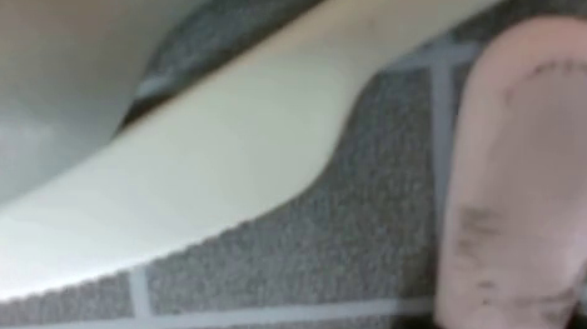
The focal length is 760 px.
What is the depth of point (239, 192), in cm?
10.7
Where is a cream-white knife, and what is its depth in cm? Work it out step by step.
Position in the image: (245, 139)
Endpoints: (231, 64), (306, 185)
Span in pixels = √((306 − 231)² + (185 − 64)²) = 142 px
True span ≈ 2.0 cm
Depth = focal length × true span / span in pixels = 760 × 2.0 / 142 = 10.7 cm
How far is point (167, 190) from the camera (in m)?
0.107
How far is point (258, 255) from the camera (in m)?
0.118
